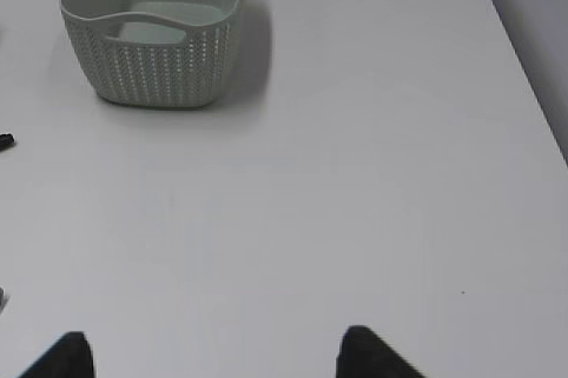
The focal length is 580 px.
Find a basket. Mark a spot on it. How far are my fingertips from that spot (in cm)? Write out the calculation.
Where the fingertips would meet: at (218, 374), depth ≈ 12.1 cm
Basket: at (152, 65), depth ≈ 48.0 cm
Forward = object depth - fingertip depth = 48.0 - 12.1 = 35.9 cm
Right of the fingertips ≈ -5.8 cm
Down from the fingertips ≈ -18.1 cm
Total distance = √(forward² + right² + down²) = √(35.9² + (-5.8)² + (-18.1)²) = 40.6 cm
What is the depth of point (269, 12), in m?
0.627
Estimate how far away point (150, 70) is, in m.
0.484
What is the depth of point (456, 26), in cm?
61.1
